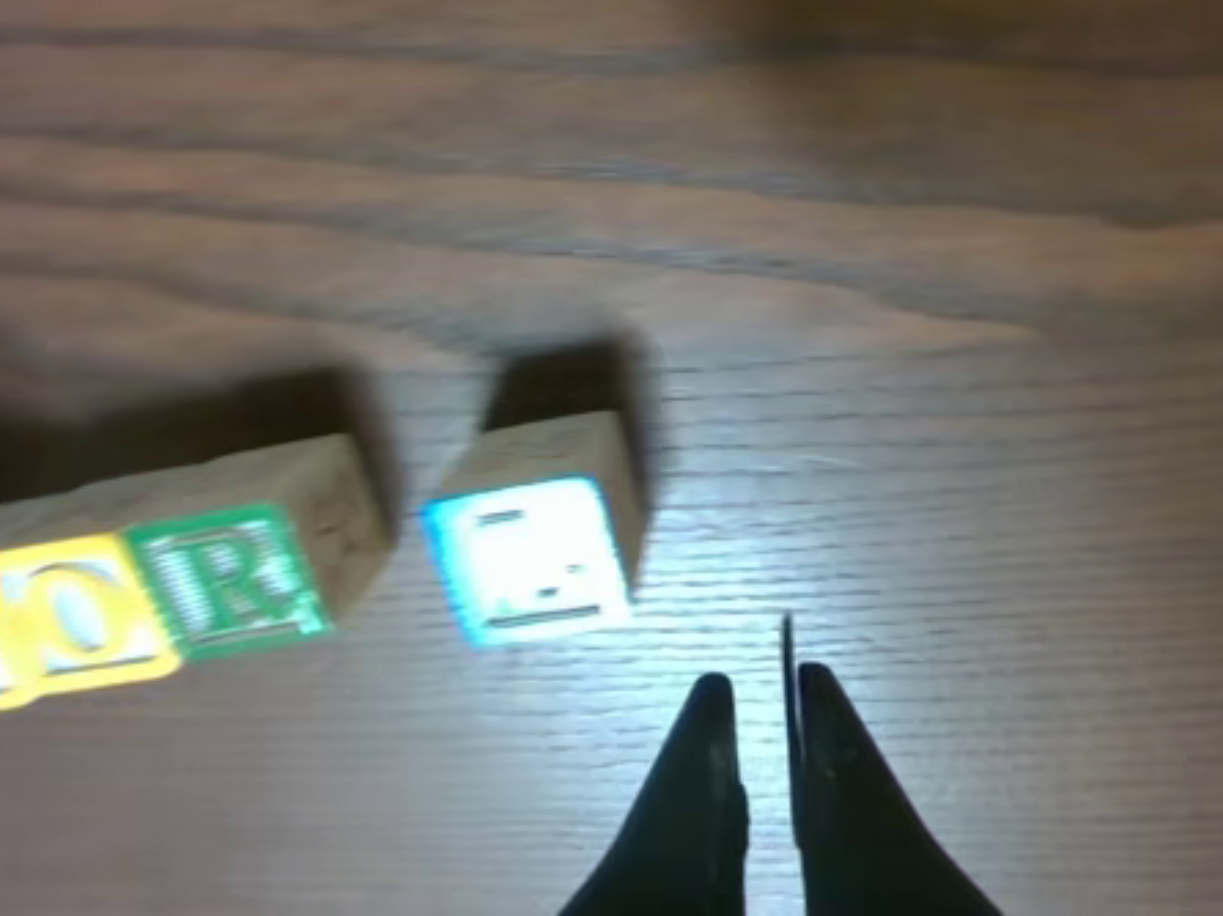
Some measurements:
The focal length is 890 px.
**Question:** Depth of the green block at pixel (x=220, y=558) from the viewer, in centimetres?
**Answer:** approx. 15.1 cm

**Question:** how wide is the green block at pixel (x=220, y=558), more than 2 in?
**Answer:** no

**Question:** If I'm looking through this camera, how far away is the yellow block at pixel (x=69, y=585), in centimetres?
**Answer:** approx. 15.2 cm

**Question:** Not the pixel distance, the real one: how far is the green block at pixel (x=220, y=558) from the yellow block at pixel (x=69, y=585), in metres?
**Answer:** approx. 0.028 m

